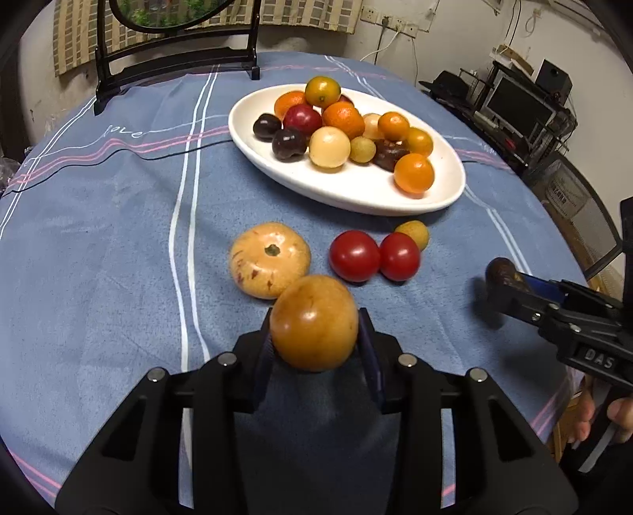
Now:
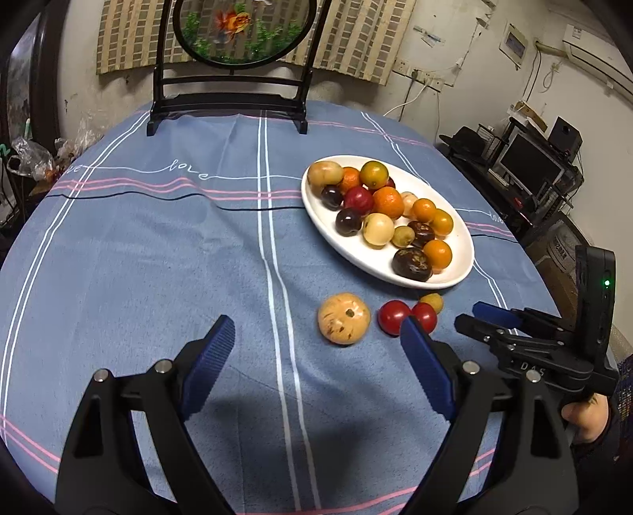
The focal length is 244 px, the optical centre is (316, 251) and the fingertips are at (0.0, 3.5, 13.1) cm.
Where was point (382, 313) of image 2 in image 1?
[334, 251]
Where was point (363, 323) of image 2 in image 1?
[293, 263]
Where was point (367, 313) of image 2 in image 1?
[301, 248]
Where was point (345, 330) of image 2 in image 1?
[260, 275]
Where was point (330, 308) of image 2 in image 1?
[240, 245]
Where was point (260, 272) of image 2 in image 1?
[165, 213]
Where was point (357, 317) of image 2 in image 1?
[284, 255]
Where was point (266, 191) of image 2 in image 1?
[198, 132]
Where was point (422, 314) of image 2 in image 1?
[397, 248]
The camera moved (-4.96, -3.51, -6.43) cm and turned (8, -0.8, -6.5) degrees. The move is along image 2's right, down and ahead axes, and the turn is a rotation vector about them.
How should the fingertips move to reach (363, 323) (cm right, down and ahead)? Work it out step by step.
Match in image 1: (293, 263)
Lens distortion: small
Corrected for the turn = (293, 263) rotated by (-8, 0.8, 6.5) degrees = (293, 295)
Parallax in x = 293 − 363 = -70 px
Pixels from centre = 293 − 316 = -23 px
Depth = (focal length × move right − pixels from centre × move ahead) ÷ parallax = (244 × (-4.96) − (-23) × (-6.43)) ÷ (-70) = (-1210.24 − 147.89) ÷ (-70) = -1358.13 ÷ (-70) = 19.4 cm
Right of the camera ≈ 3.9 cm
Down from the camera ≈ 5.9 cm
From the fingertips = (right, down, depth) − fingertips = (3.9, 5.9, 19.4) − (0.0, 3.5, 13.1) = (3.9, 2.4, 6.3) cm
Between the fingers? no
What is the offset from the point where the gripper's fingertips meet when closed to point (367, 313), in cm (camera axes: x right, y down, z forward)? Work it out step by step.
Match in image 1: (301, 248)
Lens distortion: small
Corrected for the turn = (301, 248) rotated by (-8, 0.8, 6.5) degrees = (303, 281)
Parallax in x = 303 − 367 = -64 px
Pixels from centre = 303 − 316 = -13 px
Depth = (focal length × move right − pixels from centre × move ahead) ÷ parallax = (244 × (-4.96) − (-13) × (-6.43)) ÷ (-64) = (-1210.24 − 83.59) ÷ (-64) = -1293.83 ÷ (-64) = 20.2 cm
Right of the camera ≈ 4.4 cm
Down from the camera ≈ 5.3 cm
From the fingertips = (right, down, depth) − fingertips = (4.4, 5.3, 20.2) − (0.0, 3.5, 13.1) = (4.4, 1.8, 7.1) cm
Between the fingers? no
